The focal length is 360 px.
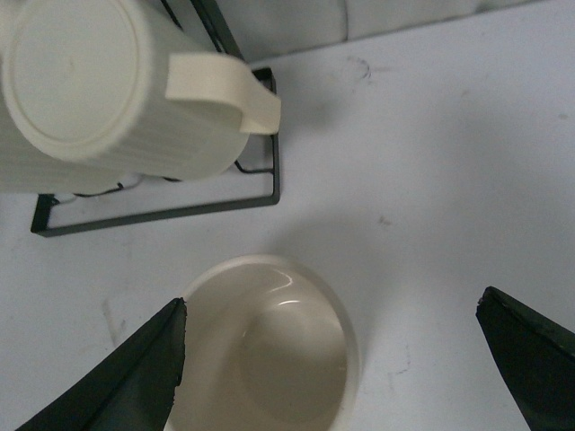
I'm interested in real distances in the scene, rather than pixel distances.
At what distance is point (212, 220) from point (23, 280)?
0.181 m

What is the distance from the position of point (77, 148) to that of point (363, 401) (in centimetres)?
20.5

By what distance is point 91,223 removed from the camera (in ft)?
1.000

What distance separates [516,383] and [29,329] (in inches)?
13.48

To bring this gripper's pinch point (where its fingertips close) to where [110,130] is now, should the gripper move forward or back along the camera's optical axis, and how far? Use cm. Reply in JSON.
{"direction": "forward", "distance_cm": 4.1}

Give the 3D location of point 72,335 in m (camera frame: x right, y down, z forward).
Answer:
(-0.170, 0.091, 0.280)

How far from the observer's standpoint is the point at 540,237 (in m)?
0.227

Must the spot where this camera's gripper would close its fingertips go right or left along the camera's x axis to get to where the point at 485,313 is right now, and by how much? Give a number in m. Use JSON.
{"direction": "right", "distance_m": 0.046}

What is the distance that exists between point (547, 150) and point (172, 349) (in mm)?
274

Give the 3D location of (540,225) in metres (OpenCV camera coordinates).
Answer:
(0.164, 0.004, 0.230)

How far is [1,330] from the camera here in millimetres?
298

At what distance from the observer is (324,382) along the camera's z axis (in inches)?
8.87

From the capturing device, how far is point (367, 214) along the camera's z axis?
0.260 m

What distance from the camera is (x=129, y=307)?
0.276 m

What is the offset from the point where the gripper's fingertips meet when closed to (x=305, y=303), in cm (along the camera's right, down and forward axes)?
(0.4, 3.5, 14.6)

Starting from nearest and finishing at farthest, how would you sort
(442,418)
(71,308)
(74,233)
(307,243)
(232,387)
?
(442,418), (232,387), (307,243), (71,308), (74,233)

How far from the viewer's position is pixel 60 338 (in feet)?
0.922

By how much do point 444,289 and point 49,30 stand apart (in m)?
0.246

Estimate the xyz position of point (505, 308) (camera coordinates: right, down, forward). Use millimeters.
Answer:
(54, 22, 88)

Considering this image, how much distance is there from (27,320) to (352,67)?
0.351 m

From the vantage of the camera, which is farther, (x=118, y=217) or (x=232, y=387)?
(x=118, y=217)

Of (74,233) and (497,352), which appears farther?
(74,233)

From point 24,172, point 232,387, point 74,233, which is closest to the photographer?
point 24,172

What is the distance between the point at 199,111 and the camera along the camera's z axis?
16.3cm

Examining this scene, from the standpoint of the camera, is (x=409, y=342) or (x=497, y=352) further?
(x=409, y=342)

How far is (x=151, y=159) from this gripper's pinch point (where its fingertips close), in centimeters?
10.8

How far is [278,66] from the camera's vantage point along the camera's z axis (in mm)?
335
